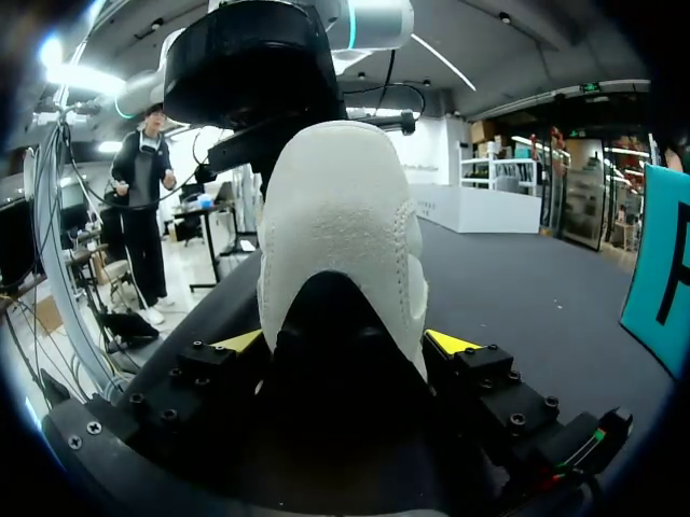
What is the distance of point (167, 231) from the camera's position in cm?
398.2

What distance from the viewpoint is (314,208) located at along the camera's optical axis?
76 millimetres

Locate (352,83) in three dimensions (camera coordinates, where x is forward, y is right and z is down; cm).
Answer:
(377.3, 10.7, -354.8)

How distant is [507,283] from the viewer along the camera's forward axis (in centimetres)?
20.9

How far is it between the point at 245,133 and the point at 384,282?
11.3cm

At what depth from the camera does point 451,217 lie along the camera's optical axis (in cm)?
47.9

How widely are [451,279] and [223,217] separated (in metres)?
2.44

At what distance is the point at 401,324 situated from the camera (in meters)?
0.08

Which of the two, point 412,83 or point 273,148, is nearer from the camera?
point 273,148

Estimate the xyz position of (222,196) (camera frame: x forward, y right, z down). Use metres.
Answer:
(2.042, -1.272, -0.591)

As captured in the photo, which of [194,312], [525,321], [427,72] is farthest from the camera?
[427,72]

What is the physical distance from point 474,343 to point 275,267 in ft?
0.45

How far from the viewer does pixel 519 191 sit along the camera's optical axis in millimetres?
2699

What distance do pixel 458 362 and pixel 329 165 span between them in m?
0.09

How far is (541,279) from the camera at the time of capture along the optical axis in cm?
20.7

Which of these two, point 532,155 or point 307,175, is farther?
point 532,155

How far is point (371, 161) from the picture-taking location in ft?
0.26

